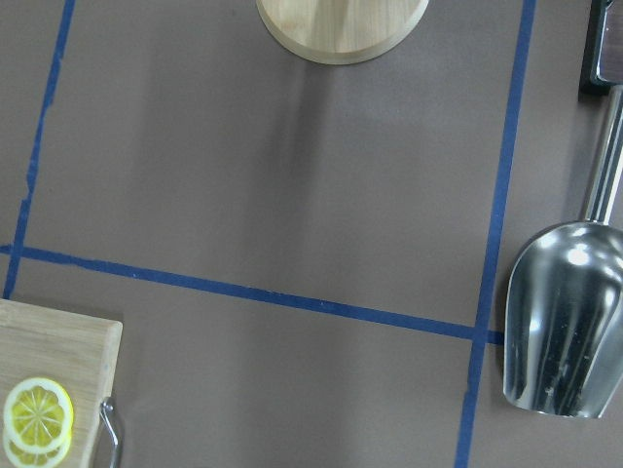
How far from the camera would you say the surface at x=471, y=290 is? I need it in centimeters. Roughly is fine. 36
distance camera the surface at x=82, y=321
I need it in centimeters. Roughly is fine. 37
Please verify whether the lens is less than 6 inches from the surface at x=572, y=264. no
